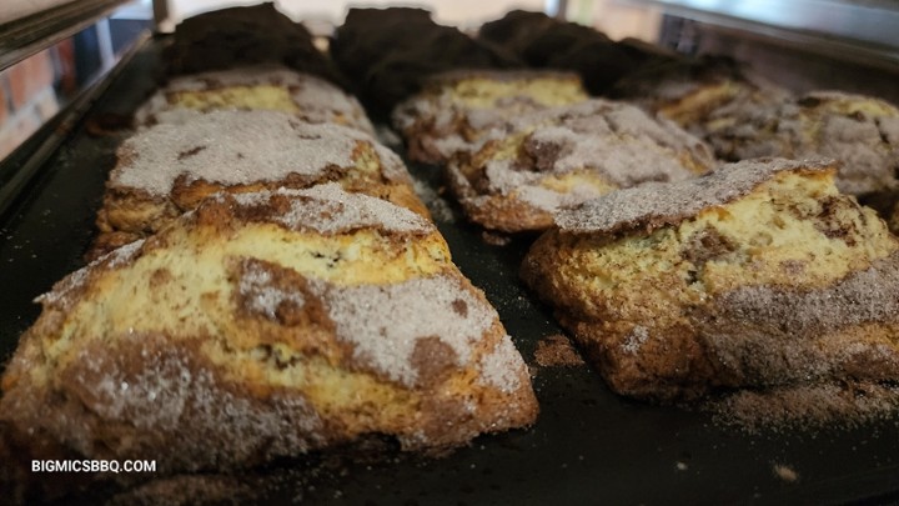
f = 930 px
What is the length of the scone near (239, 166) at its widest or tallest, whichever is longer? Use a full sentence.
Answer:
Along its longest axis, the scone near (239, 166) measures 3.9 in.
